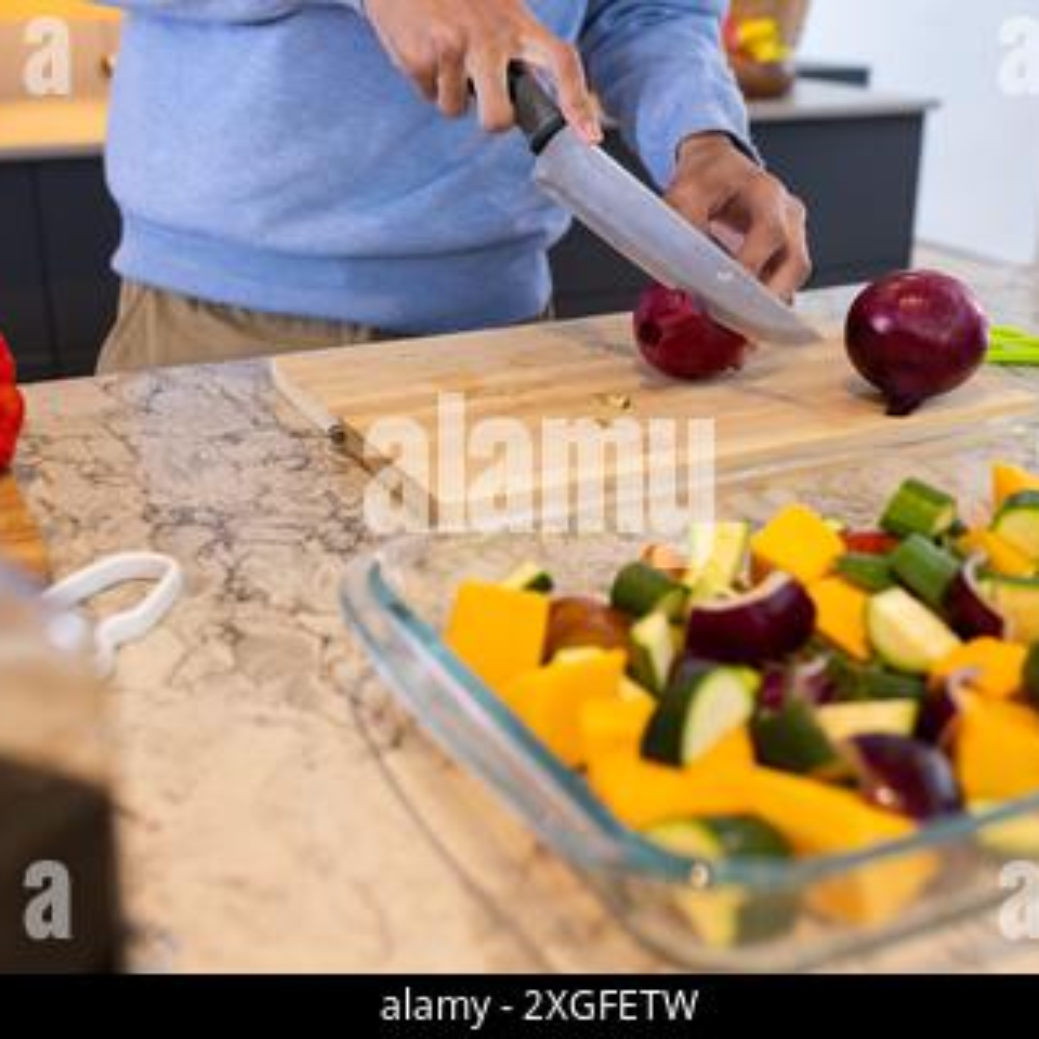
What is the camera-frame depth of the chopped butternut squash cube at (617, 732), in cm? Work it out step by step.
Opposite edges: (580, 715), (650, 715)
Actual size parallel to the image plane ≈ 3.0 cm
Apparent size = 650 - 580 = 70 px
Focal length ≈ 1440 px
Depth = focal length × actual size / apparent size = 1440 × 3.0 / 70 = 61.7 cm
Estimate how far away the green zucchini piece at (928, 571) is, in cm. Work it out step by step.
Opposite edges: (893, 546), (949, 587)
Actual size parallel to the image plane ≈ 3.6 cm
Apparent size = √((949 - 893)² + (587 - 546)²) = 69 px
Depth = focal length × actual size / apparent size = 1440 × 3.6 / 69 = 75.1 cm
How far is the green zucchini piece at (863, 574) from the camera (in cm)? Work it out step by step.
Opposite edges: (841, 557), (895, 584)
Actual size parallel to the image plane ≈ 3.2 cm
Apparent size = √((895 - 841)² + (584 - 557)²) = 60 px
Depth = focal length × actual size / apparent size = 1440 × 3.2 / 60 = 76.8 cm
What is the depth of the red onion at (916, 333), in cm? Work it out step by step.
Opposite edges: (856, 372), (973, 296)
Actual size parallel to the image plane ≈ 11.3 cm
Apparent size = √((973 - 856)² + (372 - 296)²) = 140 px
Depth = focal length × actual size / apparent size = 1440 × 11.3 / 140 = 116.2 cm
